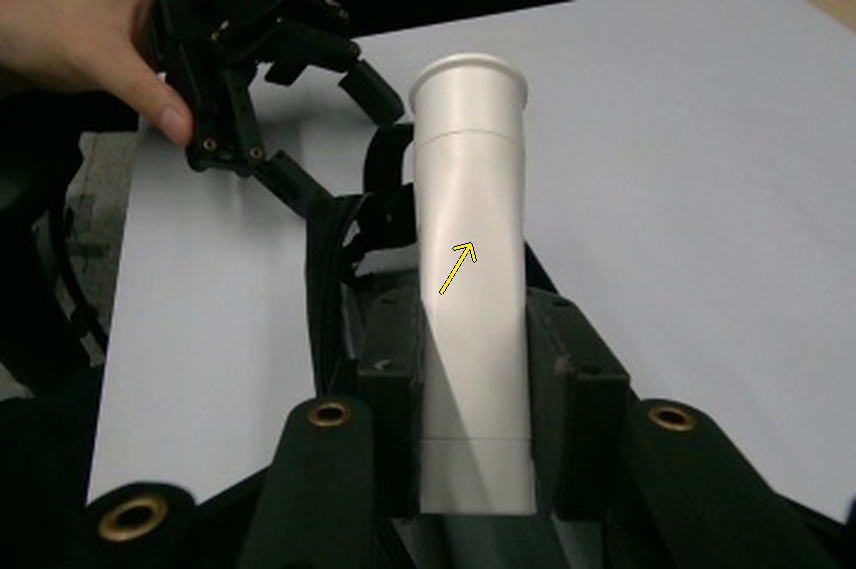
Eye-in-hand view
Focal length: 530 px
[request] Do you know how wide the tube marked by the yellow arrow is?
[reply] 1.9 cm wide.
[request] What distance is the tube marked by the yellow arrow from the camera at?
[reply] Estimated at 9.7 cm.
